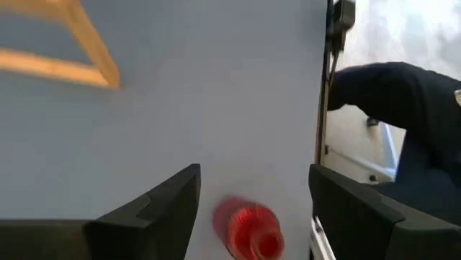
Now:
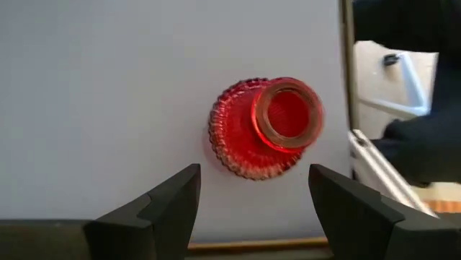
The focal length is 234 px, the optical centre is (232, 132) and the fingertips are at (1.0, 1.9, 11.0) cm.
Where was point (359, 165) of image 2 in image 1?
[314, 246]
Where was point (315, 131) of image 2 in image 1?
[281, 251]
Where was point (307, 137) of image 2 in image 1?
[277, 255]
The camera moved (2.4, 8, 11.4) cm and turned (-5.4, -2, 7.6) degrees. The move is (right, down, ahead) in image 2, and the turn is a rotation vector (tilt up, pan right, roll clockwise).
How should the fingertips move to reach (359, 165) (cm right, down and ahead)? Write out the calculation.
Same point in image 1: (314, 246)
Lens distortion: small
Without the rotation = (314, 246) rotated by (5.4, 2, -7.6) degrees = (333, 209)
Shift in y = 209 - 165 = 44 px
Pixels from centre = 209 - 132 = 77 px
Depth = (focal length * move down - pixels from centre * move ahead) / shift = (234 * 8 - 77 * 11.4) / 44 = (1872 - 877.8) / 44 = 994.2 / 44 = 22.6 cm
Right of the camera = (x - centre x) * depth / focal length = (359 - 232) * 22.6 / 234 = 12.3 cm
Down from the camera = (y - centre y) * depth / focal length = (165 - 132) * 22.6 / 234 = 3.2 cm
From the fingertips = (right, down, depth) - fingertips = (12.3, 3.2, 22.6) - (1.0, 1.9, 11.0) = (11.3, 1.3, 11.6) cm
Would the fingertips close on that exact spot? no
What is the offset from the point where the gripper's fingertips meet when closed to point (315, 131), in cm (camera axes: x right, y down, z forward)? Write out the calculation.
Same point in image 1: (281, 251)
Lens distortion: small
Without the rotation = (281, 251) rotated by (5.4, 2, -7.6) degrees = (301, 218)
Shift in y = 218 - 131 = 87 px
Pixels from centre = 218 - 132 = 86 px
Depth = (focal length * move down - pixels from centre * move ahead) / shift = (234 * 8 - 86 * 11.4) / 87 = (1872 - 980.4) / 87 = 891.6 / 87 = 10.2 cm
Right of the camera = (x - centre x) * depth / focal length = (315 - 232) * 10.2 / 234 = 3.6 cm
Down from the camera = (y - centre y) * depth / focal length = (131 - 132) * 10.2 / 234 = 0.0 cm
From the fingertips = (right, down, depth) - fingertips = (3.6, 0.0, 10.2) - (1.0, 1.9, 11.0) = (2.6, -1.9, -0.8) cm
Would the fingertips close on that exact spot? no
